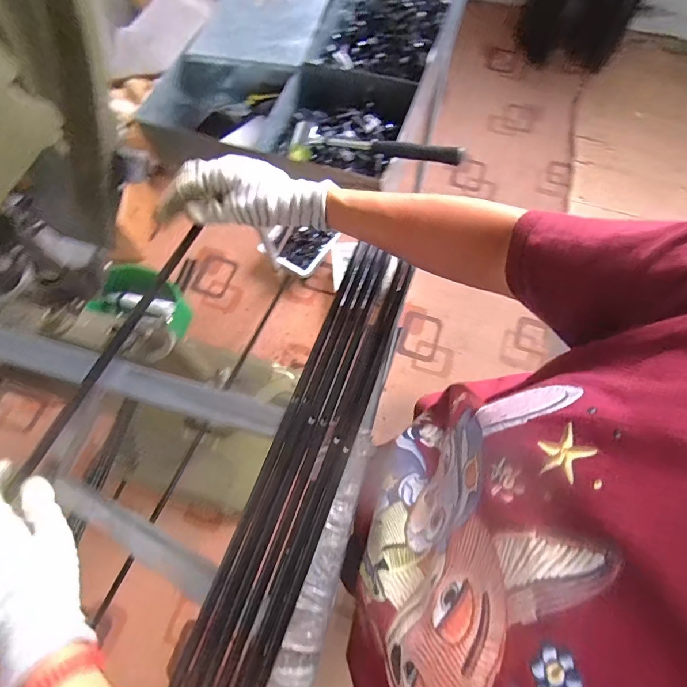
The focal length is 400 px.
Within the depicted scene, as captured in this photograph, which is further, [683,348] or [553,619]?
[683,348]

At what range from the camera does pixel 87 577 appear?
3.809ft

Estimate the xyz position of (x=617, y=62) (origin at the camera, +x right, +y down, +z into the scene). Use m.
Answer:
(1.472, -1.514, 2.082)

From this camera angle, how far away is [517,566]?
17.9 cm

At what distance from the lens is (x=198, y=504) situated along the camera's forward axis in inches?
52.03

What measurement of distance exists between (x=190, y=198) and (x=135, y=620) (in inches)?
48.18

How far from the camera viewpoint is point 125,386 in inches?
15.39

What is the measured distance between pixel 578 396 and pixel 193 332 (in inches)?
56.07

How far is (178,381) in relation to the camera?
15.57 inches

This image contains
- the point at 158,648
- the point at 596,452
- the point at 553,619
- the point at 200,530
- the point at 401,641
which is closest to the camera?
the point at 553,619

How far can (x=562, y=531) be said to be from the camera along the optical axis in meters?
0.171

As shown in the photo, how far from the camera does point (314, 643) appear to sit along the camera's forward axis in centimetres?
32.1

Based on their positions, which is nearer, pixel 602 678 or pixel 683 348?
pixel 602 678

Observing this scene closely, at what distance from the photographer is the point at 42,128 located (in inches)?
8.62

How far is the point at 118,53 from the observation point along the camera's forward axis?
1602mm

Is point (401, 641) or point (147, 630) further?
point (147, 630)

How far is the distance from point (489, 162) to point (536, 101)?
1.820 ft

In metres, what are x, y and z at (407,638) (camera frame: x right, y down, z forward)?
(0.033, 0.153, 0.212)

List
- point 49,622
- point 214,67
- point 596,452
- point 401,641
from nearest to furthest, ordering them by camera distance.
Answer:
point 596,452 → point 401,641 → point 49,622 → point 214,67

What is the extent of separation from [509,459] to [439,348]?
49.58 inches

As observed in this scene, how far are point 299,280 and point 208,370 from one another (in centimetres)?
51.2

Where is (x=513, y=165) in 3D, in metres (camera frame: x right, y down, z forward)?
(0.768, -0.803, 1.768)

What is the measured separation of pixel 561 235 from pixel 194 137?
574 millimetres
